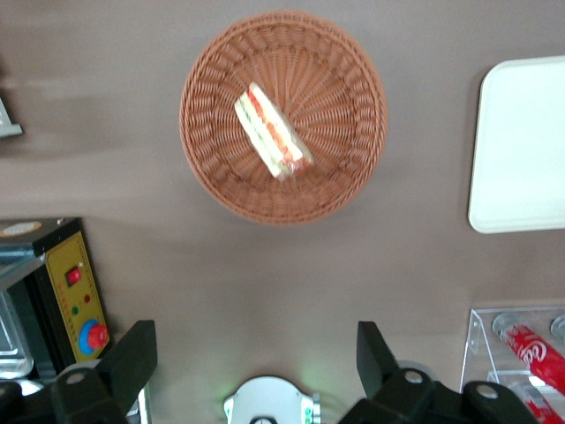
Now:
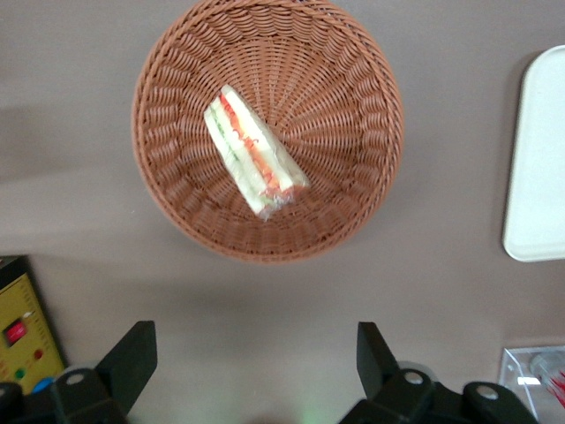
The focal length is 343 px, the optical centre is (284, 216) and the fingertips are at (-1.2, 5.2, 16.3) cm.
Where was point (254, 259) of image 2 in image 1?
[268, 220]
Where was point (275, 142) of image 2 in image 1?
[289, 127]
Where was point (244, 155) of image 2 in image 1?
[266, 135]
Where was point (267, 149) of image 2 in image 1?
[283, 131]
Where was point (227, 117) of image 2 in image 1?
[253, 107]
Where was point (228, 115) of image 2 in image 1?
[254, 105]
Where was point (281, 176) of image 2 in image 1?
[294, 150]
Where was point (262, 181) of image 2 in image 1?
[279, 153]
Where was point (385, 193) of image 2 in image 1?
[372, 170]
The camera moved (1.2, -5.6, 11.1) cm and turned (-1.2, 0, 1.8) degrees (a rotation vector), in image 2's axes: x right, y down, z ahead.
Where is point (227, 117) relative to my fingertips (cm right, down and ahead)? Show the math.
Same point in image 1: (253, 107)
Lens distortion: small
Corrected for the turn = (253, 107) rotated by (1.2, 0, -1.8) degrees = (249, 100)
Disparity in x = 249 - 227 = 22 px
Pixels from centre = 249 - 284 = -35 px
Depth = (focal length × move right - pixels from centre × move ahead) / disparity = (343 × 1.2 - (-35) × 11.1) / 22 = (411.6 - (-388.5)) / 22 = 800.1 / 22 = 36.4 cm
Right of the camera = (x - centre x) × depth / focal length = (227 - 284) × 36.4 / 343 = -6.0 cm
Down from the camera = (y - centre y) × depth / focal length = (117 - 216) × 36.4 / 343 = -10.5 cm
Offset = (right, down, depth) - fingertips = (-6.0, -10.5, 36.4) - (-1.2, 5.2, 16.3) = (-4.8, -15.7, 20.1) cm
Between the fingers? no
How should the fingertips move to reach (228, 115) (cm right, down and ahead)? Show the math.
Same point in image 1: (254, 105)
Lens distortion: small
Corrected for the turn = (254, 105) rotated by (1.2, 0, -1.8) degrees = (250, 98)
Disparity in x = 250 - 228 = 22 px
Pixels from centre = 250 - 284 = -34 px
Depth = (focal length × move right - pixels from centre × move ahead) / disparity = (343 × 1.2 - (-34) × 11.1) / 22 = (411.6 - (-377.4)) / 22 = 789 / 22 = 35.9 cm
Right of the camera ≈ -6.0 cm
Down from the camera ≈ -10.7 cm
Offset = (right, down, depth) - fingertips = (-6.0, -10.7, 35.9) - (-1.2, 5.2, 16.3) = (-4.8, -15.9, 19.6) cm
Between the fingers? no
